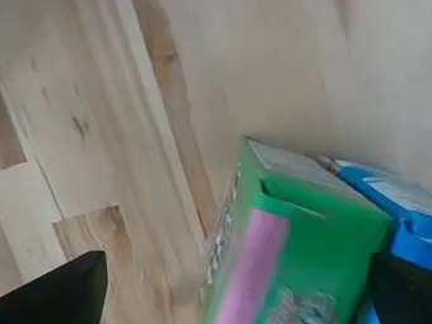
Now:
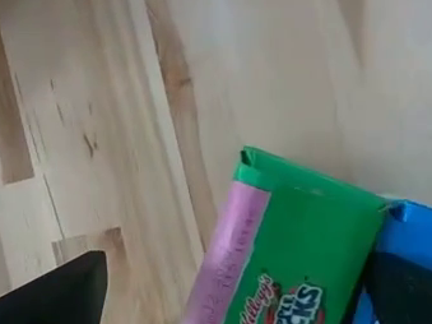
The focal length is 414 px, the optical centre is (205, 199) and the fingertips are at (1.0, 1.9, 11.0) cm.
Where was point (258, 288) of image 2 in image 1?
[281, 301]
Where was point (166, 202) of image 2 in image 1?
[161, 179]
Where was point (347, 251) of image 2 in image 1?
[356, 263]
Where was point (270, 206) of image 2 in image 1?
[290, 232]
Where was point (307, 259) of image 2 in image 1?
[322, 274]
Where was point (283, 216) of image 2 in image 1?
[301, 240]
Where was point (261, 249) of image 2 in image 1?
[283, 269]
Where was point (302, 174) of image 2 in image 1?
[316, 196]
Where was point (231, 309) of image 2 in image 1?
[258, 319]
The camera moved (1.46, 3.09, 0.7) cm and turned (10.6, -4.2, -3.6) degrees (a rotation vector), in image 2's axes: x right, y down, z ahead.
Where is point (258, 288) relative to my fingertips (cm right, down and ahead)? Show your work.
Match in image 1: (281, 301)
Lens distortion: small
Corrected for the turn = (281, 301) rotated by (-10.6, 4.2, 3.6) degrees = (310, 396)
Parallax in y = 396 - 288 = 108 px
Pixels from centre = 396 - 199 = 197 px
Depth = (focal length * move down - pixels from centre * move ahead) / parallax = (414 * 3.09 - 197 * 0.7) / 108 = (1279.26 - 137.9) / 108 = 1141.36 / 108 = 10.6 cm
Right of the camera = (x - centre x) * depth / focal length = (258 - 205) * 10.6 / 414 = 1.4 cm
Down from the camera = (y - centre y) * depth / focal length = (288 - 199) * 10.6 / 414 = 2.3 cm
From the fingertips = (right, down, depth) - fingertips = (1.4, 2.3, 10.6) - (1.0, 1.9, 11.0) = (0.4, 0.4, -0.4) cm
Between the fingers? yes
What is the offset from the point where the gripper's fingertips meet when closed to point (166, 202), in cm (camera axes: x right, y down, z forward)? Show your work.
Match in image 1: (161, 179)
Lens distortion: small
Corrected for the turn = (161, 179) rotated by (-10.6, 4.2, 3.6) degrees = (190, 254)
Parallax in y = 254 - 202 = 52 px
Pixels from centre = 254 - 199 = 55 px
Depth = (focal length * move down - pixels from centre * move ahead) / parallax = (414 * 3.09 - 55 * 0.7) / 52 = (1279.26 - 38.5) / 52 = 1240.76 / 52 = 23.9 cm
Right of the camera = (x - centre x) * depth / focal length = (166 - 205) * 23.9 / 414 = -2.3 cm
Down from the camera = (y - centre y) * depth / focal length = (202 - 199) * 23.9 / 414 = 0.2 cm
From the fingertips = (right, down, depth) - fingertips = (-2.3, 0.2, 23.9) - (1.0, 1.9, 11.0) = (-3.3, -1.7, 12.9) cm
Between the fingers? no
